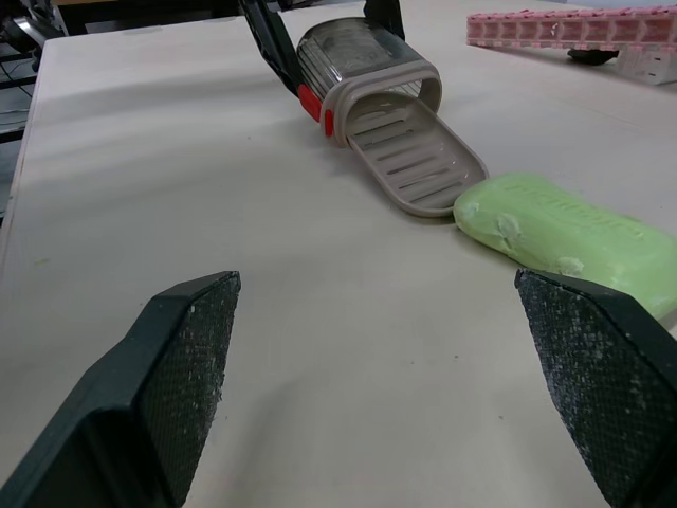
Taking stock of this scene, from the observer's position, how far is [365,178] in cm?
22.8

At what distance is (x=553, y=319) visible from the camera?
0.283ft

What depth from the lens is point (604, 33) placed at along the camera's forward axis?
331mm

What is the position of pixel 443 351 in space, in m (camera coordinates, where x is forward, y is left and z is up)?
(0.135, -0.034, -0.032)

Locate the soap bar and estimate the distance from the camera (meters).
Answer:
(571, 237), 0.142 meters

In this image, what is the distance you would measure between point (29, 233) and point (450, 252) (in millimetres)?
200

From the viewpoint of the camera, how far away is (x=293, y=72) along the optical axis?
0.760 feet

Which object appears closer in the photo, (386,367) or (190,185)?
(386,367)

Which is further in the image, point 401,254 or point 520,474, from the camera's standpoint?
point 401,254

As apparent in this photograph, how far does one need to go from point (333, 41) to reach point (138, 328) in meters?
0.205

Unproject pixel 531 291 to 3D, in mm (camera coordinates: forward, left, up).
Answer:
(97, -45, -8)

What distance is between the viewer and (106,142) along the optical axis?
28.2 cm

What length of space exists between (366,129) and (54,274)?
0.165m

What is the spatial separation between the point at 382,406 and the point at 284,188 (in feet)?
0.444

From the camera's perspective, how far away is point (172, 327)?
0.067 meters

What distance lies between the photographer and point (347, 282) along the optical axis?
0.533 feet

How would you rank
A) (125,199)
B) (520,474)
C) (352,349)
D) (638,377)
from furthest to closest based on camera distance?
(125,199) → (352,349) → (520,474) → (638,377)

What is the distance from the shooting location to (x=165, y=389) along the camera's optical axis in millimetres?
63
